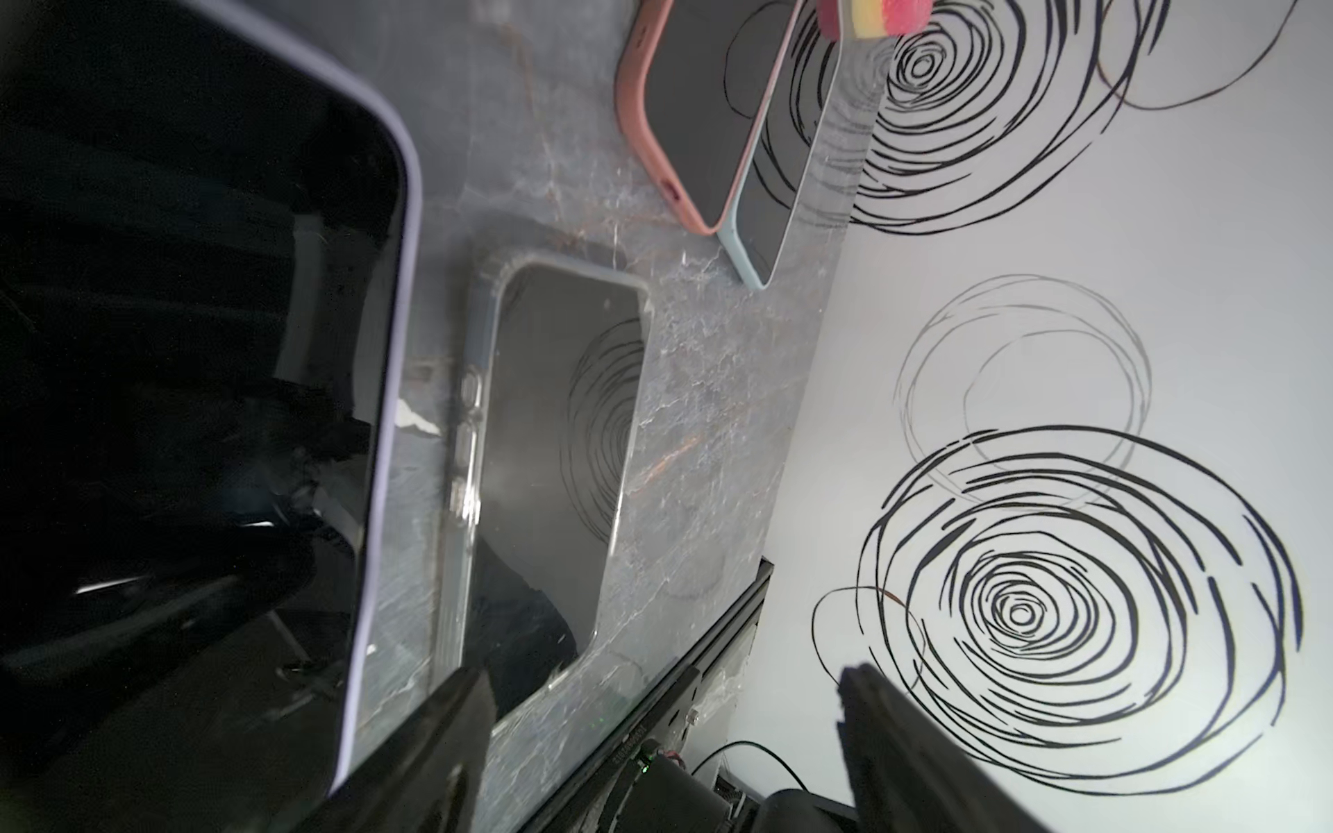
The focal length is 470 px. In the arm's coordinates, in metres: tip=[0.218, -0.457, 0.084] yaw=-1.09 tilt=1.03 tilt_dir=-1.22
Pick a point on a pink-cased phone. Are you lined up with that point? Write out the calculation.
Pink-cased phone: pixel (632, 76)
Going straight down, the gripper lands at: (431, 539)
Gap right in the picture ≈ 0.096 m
Gap up in the picture ≈ 0.099 m
Picture right, in the arm's axes = (cos(yaw), sin(yaw)) = (cos(-1.09), sin(-1.09)) = (0.462, -0.887)
Picture up, in the arm's axes = (-sin(yaw), cos(yaw)) = (0.887, 0.462)
Move = gap right × picture right + gap up × picture up = 0.096 × (0.462, -0.887) + 0.099 × (0.887, 0.462) = (0.132, -0.039) m
Goal = tip + move = (0.218, -0.457) + (0.132, -0.039) = (0.350, -0.496) m
Length of the move = √(0.132² + (-0.039)²) = 0.138 m
Lined up (within 0.02 m)? 0.138 ≥ 0.02, so no
